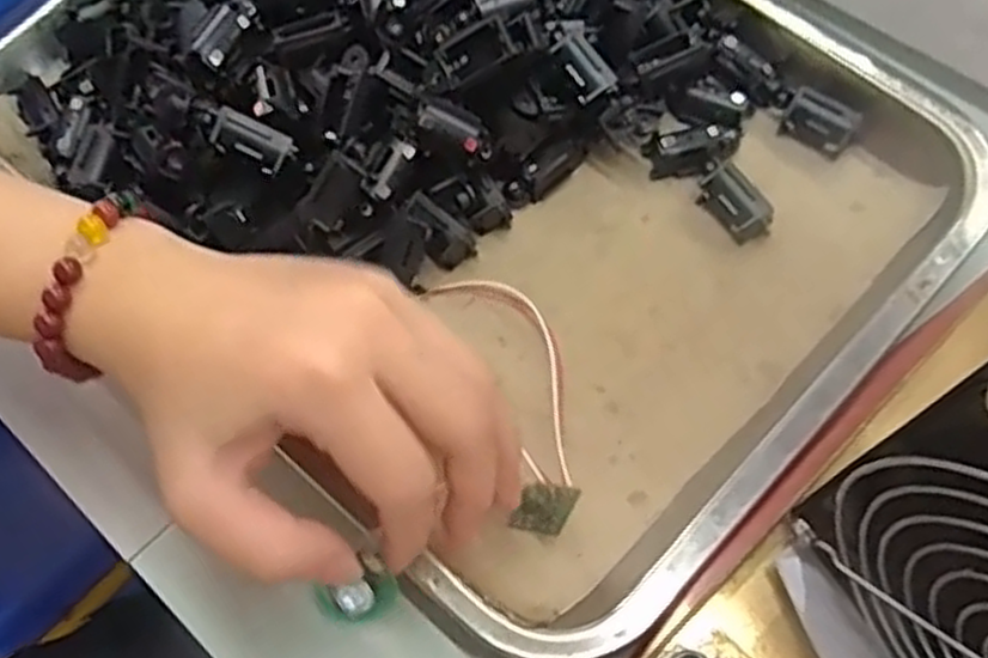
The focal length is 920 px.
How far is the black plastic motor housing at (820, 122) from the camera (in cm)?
35.5
